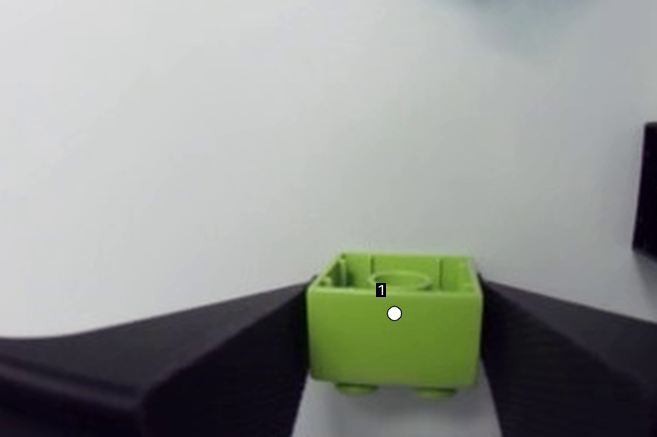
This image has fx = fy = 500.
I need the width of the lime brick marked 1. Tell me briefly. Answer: The lime brick marked 1 measures 3.1 centimeters across.
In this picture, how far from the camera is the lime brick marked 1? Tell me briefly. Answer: Measured from the camera, the lime brick marked 1 is 8.6 centimeters away.
